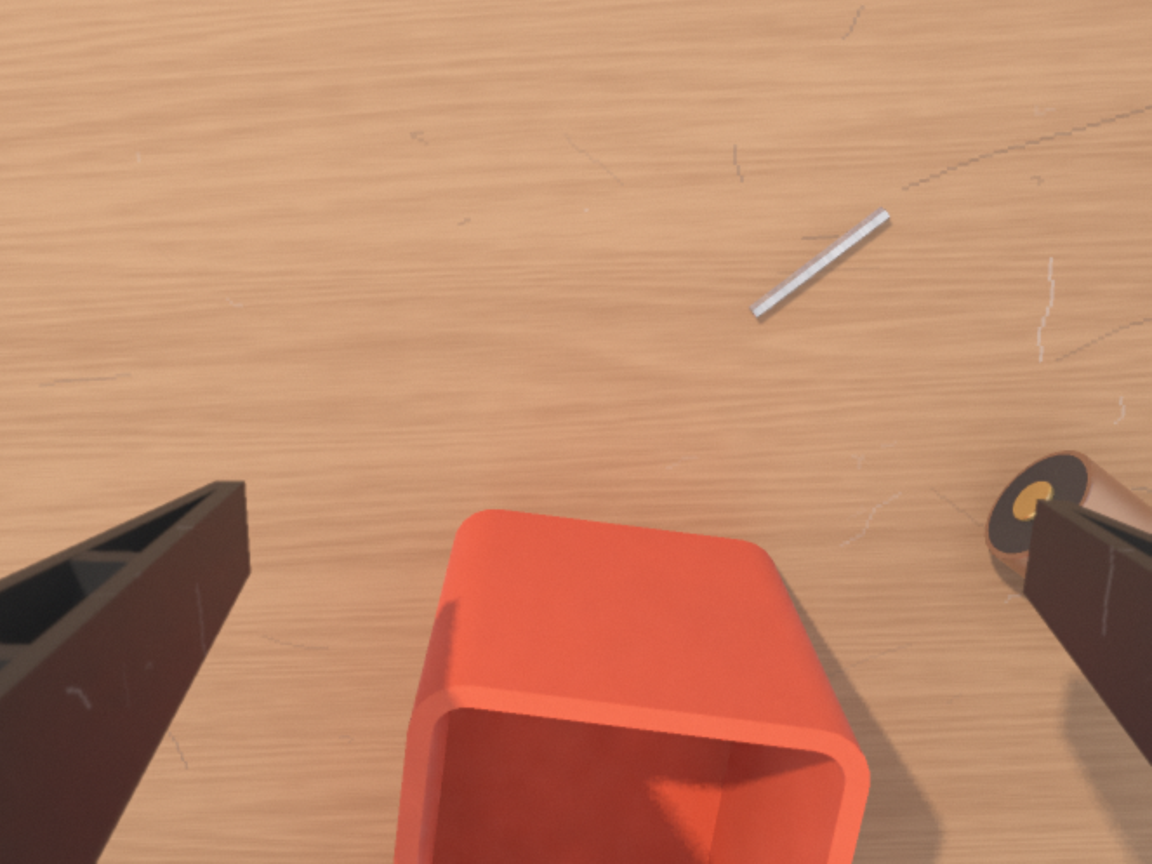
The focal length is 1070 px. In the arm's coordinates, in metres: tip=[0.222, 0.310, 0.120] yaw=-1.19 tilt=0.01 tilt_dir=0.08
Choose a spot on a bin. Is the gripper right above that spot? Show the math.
Bin: pixel (633, 666)
Where the gripper would land: (606, 372)
Error right in the image ≈ 0.003 m
Error up in the image ≈ -0.032 m
Image right, in the arm's axes = (cos(yaw), sin(yaw)) = (cos(-1.19), sin(-1.19)) = (0.372, -0.928)
Image up, in the arm's axes = (-sin(yaw), cos(yaw)) = (0.928, 0.372)
Move = error right · image right + error up · image up = 0.003 · (0.372, -0.928) + (-0.032) · (0.928, 0.372) = (-0.029, -0.015) m
Goal = tip + move = (0.222, 0.310) + (-0.029, -0.015) = (0.193, 0.295) m
Length of the move = √((-0.029)² + (-0.015)²) = 0.033 m
Lined up (within 0.02 m)? 0.033 ≥ 0.02, so no
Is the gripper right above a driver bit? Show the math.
Driver bit: pixel (819, 261)
Where the gripper would land: (606, 372)
Error right in the image ≈ 0.041 m
Error up in the image ≈ 0.024 m
Image right, in the arm's axes = (cos(yaw), sin(yaw)) = (cos(-1.19), sin(-1.19)) = (0.372, -0.928)
Image up, in the arm's axes = (-sin(yaw), cos(yaw)) = (0.928, 0.372)
Move = error right · image right + error up · image up = 0.041 · (0.372, -0.928) + 0.024 · (0.928, 0.372) = (0.038, -0.029) m
Goal = tip + move = (0.222, 0.310) + (0.038, -0.029) = (0.260, 0.281) m
Length of the move = √(0.038² + (-0.029)²) = 0.048 m
Lined up (within 0.02 m)? 0.048 ≥ 0.02, so no
